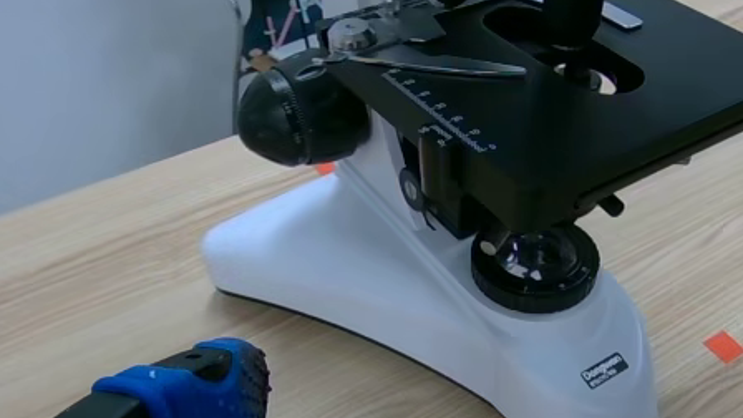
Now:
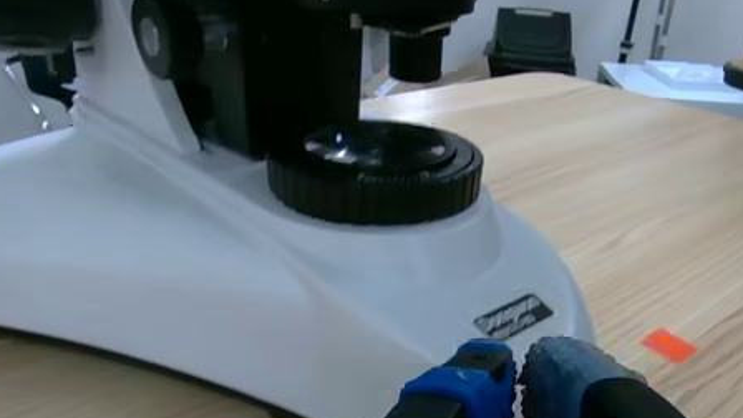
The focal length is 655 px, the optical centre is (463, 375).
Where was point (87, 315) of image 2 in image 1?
[359, 321]
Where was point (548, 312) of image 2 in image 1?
[625, 366]
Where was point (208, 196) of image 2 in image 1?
[435, 269]
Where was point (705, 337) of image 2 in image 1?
out of view
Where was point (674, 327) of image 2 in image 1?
[733, 330]
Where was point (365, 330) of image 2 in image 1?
[522, 376]
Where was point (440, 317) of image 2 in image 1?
[562, 371]
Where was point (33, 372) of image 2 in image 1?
[323, 340]
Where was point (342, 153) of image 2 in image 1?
[516, 263]
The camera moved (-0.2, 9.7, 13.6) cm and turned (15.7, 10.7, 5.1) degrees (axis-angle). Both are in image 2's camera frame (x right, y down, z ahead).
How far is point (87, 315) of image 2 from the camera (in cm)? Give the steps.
Same point in image 1: (359, 321)
Lens distortion: small
With the camera's turn undone = (359, 321) rotated by (-15.7, -10.7, -5.1) degrees = (228, 520)
Parallax in y = 520 - 315 = 205 px
Pixels from centre = 520 - 375 = 145 px
Depth = (focal length × move down - pixels from centre × move ahead) / parallax = (655 × 9.7 - 145 × 13.6) / 205 = (6353.5 - 1972) / 205 = 4381.5 / 205 = 21.4 cm
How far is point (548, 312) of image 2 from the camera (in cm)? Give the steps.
Same point in image 1: (625, 366)
Lens distortion: small
With the camera's turn undone = (625, 366) rotated by (-15.7, -10.7, -5.1) degrees = (509, 538)
Parallax in y = 538 - 312 = 226 px
Pixels from centre = 538 - 375 = 163 px
Depth = (focal length × move down - pixels from centre × move ahead) / parallax = (655 × 9.7 - 163 × 13.6) / 226 = (6353.5 - 2216.8) / 226 = 4136.7 / 226 = 18.3 cm
